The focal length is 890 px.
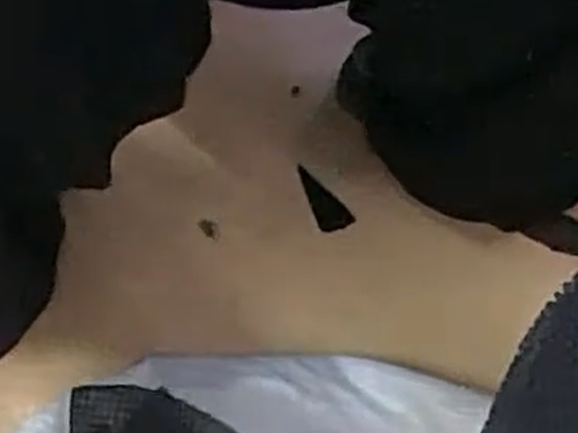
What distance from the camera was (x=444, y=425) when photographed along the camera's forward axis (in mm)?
482

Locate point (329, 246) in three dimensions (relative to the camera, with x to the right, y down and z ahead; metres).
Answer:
(0.029, 0.022, 0.634)

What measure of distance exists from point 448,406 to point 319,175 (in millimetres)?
228

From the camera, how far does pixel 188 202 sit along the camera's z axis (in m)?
0.633

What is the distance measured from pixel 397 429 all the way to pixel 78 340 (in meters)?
0.208

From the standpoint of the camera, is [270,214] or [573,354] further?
[270,214]

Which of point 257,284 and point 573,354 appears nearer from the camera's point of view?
point 573,354

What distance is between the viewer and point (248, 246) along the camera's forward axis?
627 mm

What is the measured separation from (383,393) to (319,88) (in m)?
0.267

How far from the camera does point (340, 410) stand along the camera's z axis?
51.8 cm

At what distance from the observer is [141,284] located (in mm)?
599

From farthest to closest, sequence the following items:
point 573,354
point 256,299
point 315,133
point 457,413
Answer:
point 315,133 → point 256,299 → point 457,413 → point 573,354

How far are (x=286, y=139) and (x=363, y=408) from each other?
0.772 feet

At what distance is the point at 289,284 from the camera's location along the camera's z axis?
0.618 m

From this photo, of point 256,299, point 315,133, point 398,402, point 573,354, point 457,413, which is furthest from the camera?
point 315,133

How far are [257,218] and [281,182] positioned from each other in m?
0.037

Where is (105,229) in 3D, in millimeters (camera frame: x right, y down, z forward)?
(-123, 9, 605)

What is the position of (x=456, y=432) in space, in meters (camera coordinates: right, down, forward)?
(0.090, 0.116, 0.477)

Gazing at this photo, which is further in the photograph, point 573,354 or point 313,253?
point 313,253

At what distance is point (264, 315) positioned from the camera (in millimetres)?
605

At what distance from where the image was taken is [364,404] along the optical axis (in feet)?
1.723

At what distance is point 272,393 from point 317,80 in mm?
286

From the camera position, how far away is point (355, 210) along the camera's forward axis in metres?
0.646
